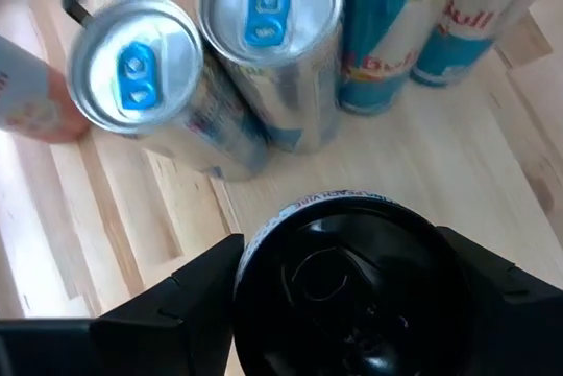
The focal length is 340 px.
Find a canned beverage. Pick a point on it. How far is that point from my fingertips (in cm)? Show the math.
Where the fingertips would meet: at (321, 249), depth ≈ 11.0 cm
Canned beverage: at (10, 89), depth ≈ 23.6 cm
Ahead = object depth - fingertip depth = 23.6 - 11.0 = 12.6 cm
Right of the fingertips ≈ -20.7 cm
Down from the fingertips ≈ -9.1 cm
Distance = sqrt(ahead^2 + right^2 + down^2) = sqrt(12.6^2 + (-20.7)^2 + (-9.1)^2) = 25.9 cm
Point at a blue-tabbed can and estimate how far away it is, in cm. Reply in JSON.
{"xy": [473, 20], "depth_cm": 16.1}
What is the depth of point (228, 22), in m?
0.118
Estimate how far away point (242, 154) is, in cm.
19.2
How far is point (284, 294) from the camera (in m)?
0.080
